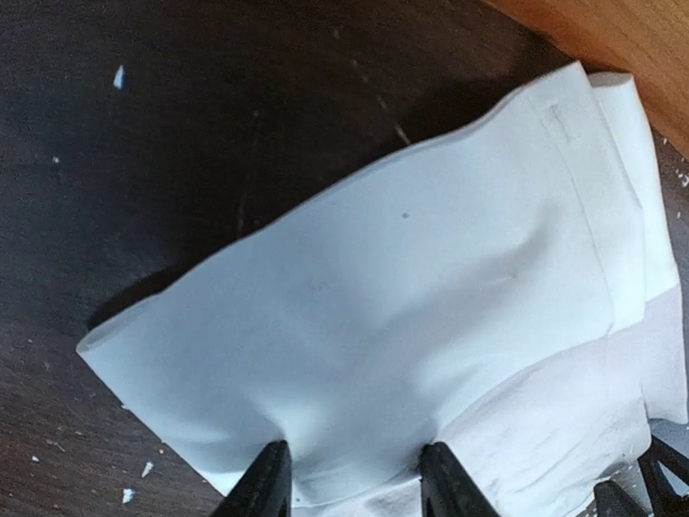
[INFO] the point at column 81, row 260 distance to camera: 7 centimetres
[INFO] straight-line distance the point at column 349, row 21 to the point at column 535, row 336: 9 centimetres
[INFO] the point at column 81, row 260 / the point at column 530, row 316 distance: 11 centimetres
